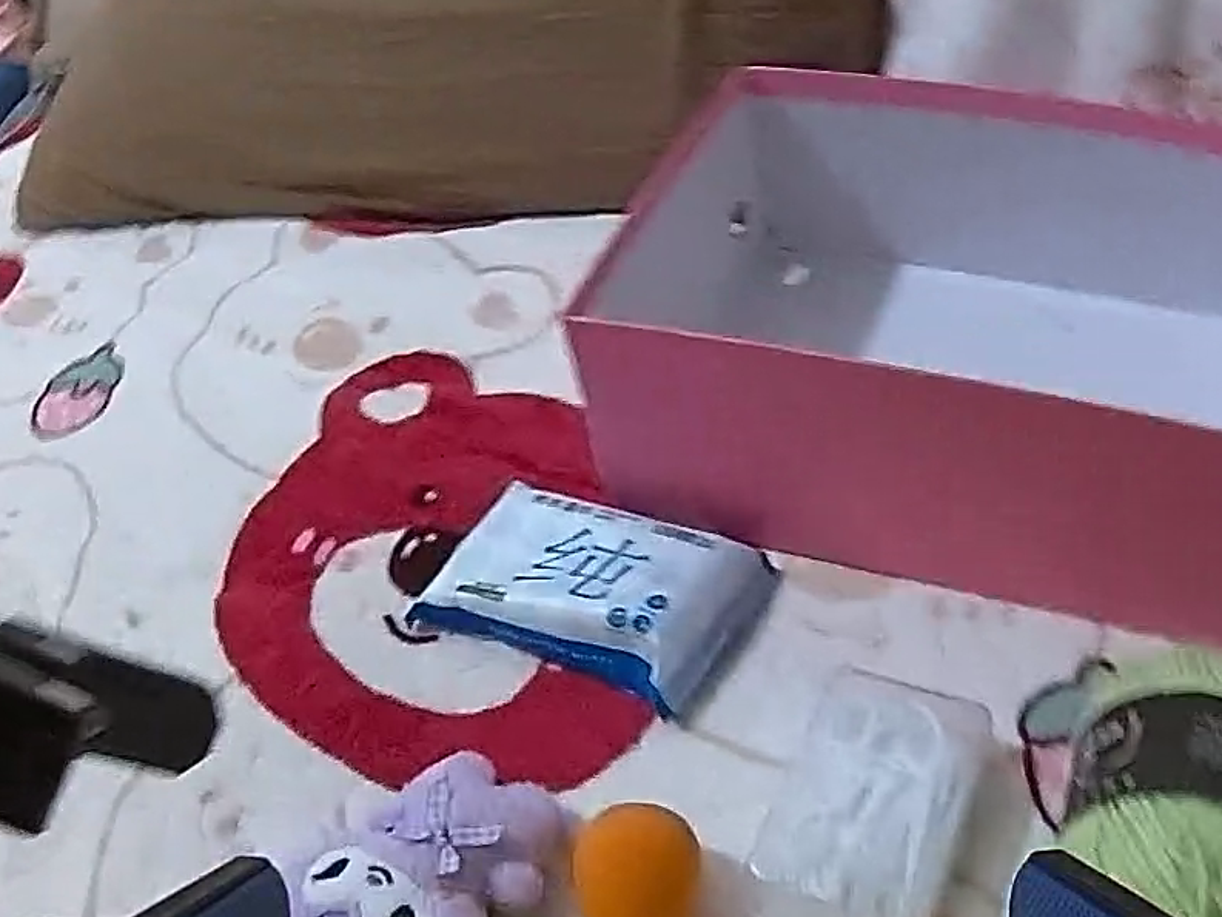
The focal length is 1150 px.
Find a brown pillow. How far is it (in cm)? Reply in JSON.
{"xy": [342, 10], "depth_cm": 62.9}
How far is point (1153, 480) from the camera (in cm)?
34.6
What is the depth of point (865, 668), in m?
0.417
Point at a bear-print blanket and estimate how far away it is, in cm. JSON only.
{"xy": [222, 441], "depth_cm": 55.6}
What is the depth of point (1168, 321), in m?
0.504
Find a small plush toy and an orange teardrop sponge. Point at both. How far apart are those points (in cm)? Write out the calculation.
Small plush toy: at (487, 837), depth ~ 35.3 cm
Orange teardrop sponge: at (634, 859), depth ~ 34.1 cm
Gap across the image ~ 4.6 cm
Depth gap = 35.3 - 34.1 = 1.2 cm
Distance = sqrt(gap across the image**2 + depth gap**2) = sqrt(4.6**2 + 1.2**2) = 4.8 cm
